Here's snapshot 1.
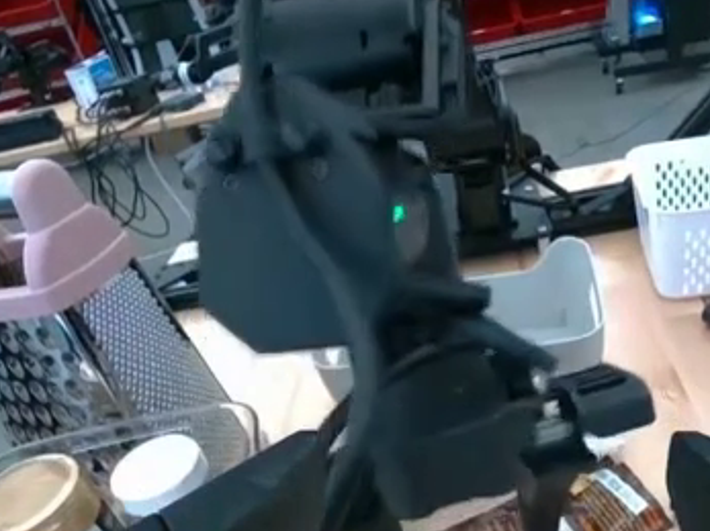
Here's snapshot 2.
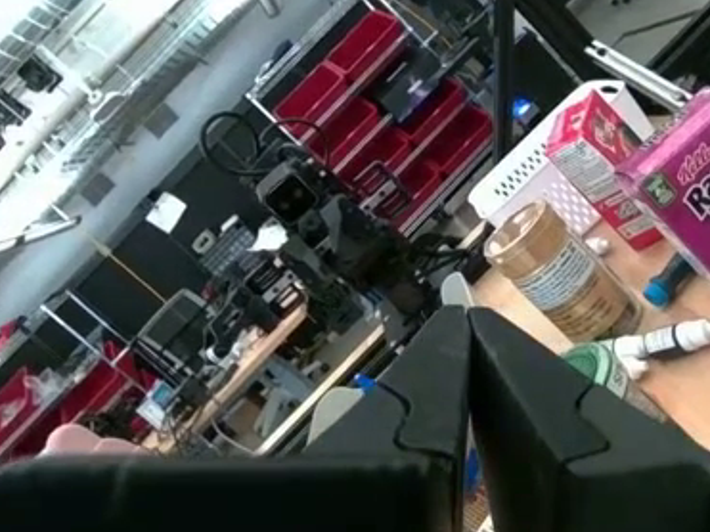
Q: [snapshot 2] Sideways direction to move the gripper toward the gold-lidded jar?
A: right
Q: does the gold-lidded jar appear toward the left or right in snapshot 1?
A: left
